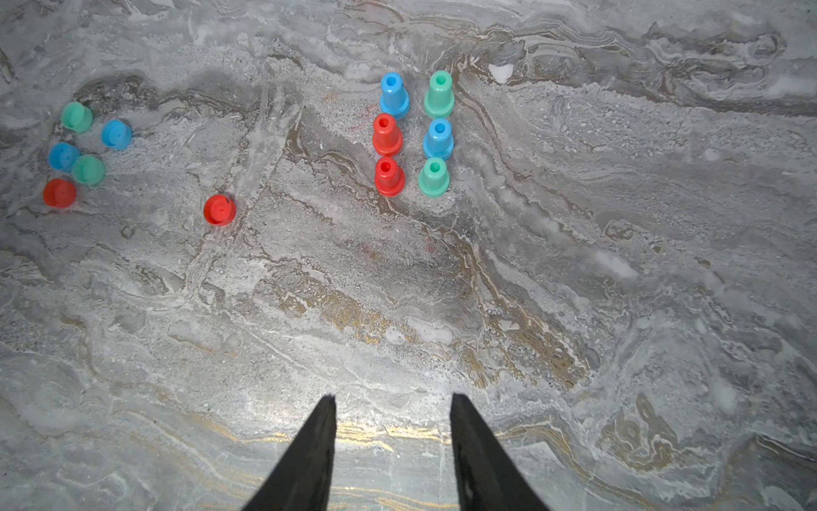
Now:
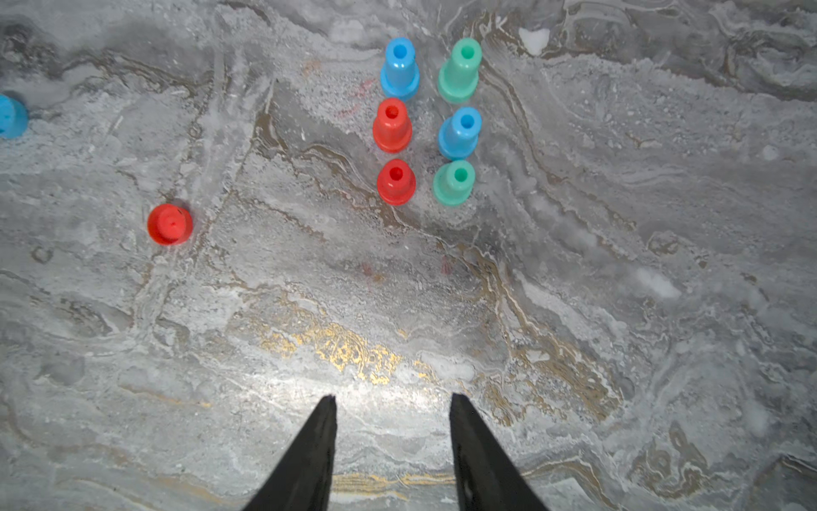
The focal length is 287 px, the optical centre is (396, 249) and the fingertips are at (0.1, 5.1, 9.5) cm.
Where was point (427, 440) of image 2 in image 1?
[410, 396]
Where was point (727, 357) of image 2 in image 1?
[688, 334]
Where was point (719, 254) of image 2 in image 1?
[672, 240]
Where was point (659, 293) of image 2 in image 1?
[618, 273]
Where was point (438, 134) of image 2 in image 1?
[423, 141]
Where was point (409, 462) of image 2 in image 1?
[395, 416]
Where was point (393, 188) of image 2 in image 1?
[385, 179]
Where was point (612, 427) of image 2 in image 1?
[580, 395]
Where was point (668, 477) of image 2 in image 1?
[638, 448]
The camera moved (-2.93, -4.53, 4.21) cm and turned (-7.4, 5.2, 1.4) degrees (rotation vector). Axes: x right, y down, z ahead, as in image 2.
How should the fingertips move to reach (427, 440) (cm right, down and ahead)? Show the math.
Match in image 1: (410, 396)
Lens distortion: small
Corrected for the turn = (410, 396) rotated by (7.4, -5.2, -1.4) degrees = (387, 352)
Disparity in y = 352 - 440 = -88 px
Pixels from centre = 352 - 249 = 103 px
Depth = (focal length * move down - pixels from centre * move ahead) / disparity = (287 * (-4.53) - 103 * 4.21) / (-88) = (-1300.11 - 433.63) / (-88) = -1733.74 / (-88) = 19.7 cm
Right of the camera ~ 2.1 cm
Down from the camera ~ 12.2 cm
From the fingertips = (right, down, depth) - fingertips = (2.1, 12.2, 19.7) - (0.1, 5.1, 9.5) = (2.0, 7.1, 10.2) cm
Between the fingers? no
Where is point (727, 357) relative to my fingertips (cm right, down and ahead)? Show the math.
Match in image 1: (688, 334)
Lens distortion: small
Corrected for the turn = (688, 334) rotated by (7.4, -5.2, -1.4) degrees = (634, 284)
Disparity in x = 634 - 727 = -93 px
Pixels from centre = 634 - 396 = 238 px
Depth = (focal length * move right - pixels from centre * move ahead) / disparity = (287 * (-2.93) - 238 * 4.21) / (-93) = (-840.91 - 1001.98) / (-93) = -1842.89 / (-93) = 19.8 cm
Right of the camera ~ 22.9 cm
Down from the camera ~ 7.0 cm
From the fingertips = (right, down, depth) - fingertips = (22.9, 7.0, 19.8) - (0.1, 5.1, 9.5) = (22.8, 1.9, 10.3) cm
Between the fingers? no
